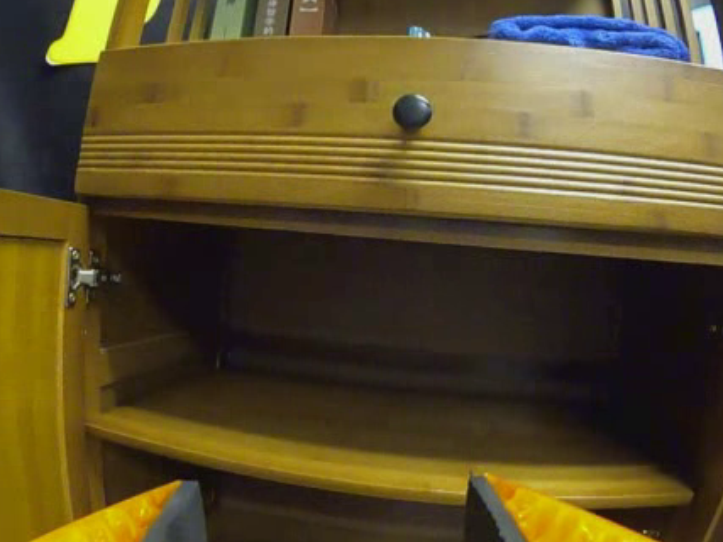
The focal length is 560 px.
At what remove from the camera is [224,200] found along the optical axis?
1.244ft

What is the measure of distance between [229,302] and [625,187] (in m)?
0.592

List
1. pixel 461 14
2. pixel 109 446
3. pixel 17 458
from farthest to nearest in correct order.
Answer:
pixel 461 14, pixel 109 446, pixel 17 458

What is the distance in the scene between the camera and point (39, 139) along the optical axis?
2.870ft

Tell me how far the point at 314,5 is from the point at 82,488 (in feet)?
2.014

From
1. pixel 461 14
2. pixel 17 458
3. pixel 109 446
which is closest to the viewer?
pixel 17 458

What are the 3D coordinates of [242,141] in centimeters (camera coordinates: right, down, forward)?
(-8.6, -10.7, 37.8)

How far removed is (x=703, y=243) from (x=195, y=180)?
14.68 inches

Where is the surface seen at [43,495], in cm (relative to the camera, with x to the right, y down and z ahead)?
(-25.5, 21.4, 35.4)

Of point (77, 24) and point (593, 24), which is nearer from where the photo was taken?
point (593, 24)

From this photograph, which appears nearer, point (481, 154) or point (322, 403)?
point (481, 154)

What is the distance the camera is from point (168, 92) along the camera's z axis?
0.390m

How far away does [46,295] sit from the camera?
368mm

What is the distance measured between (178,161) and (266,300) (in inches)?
16.33

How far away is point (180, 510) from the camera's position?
12.9 centimetres

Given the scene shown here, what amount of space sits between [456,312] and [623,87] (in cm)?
46.2

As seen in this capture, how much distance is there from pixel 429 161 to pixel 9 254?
30.2 centimetres

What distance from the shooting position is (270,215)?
0.380 m

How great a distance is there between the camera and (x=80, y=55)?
85.1 centimetres

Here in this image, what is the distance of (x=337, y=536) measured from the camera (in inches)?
25.58

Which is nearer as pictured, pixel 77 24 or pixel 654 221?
pixel 654 221

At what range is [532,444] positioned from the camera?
0.486m

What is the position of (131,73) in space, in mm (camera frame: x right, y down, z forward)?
(-191, -186, 396)
